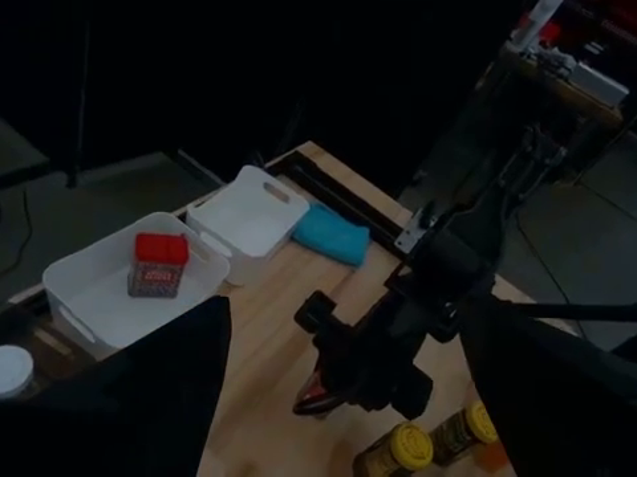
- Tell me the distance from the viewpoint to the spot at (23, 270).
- Close to 1395 millimetres.
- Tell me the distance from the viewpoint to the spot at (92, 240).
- Close to 1589 millimetres.
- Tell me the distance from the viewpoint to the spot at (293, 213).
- Close to 763 millimetres.
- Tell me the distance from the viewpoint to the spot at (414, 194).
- Close to 2853 millimetres.
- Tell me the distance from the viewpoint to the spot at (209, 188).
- Close to 2062 millimetres.
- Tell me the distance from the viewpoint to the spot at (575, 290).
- Close to 2816 millimetres.
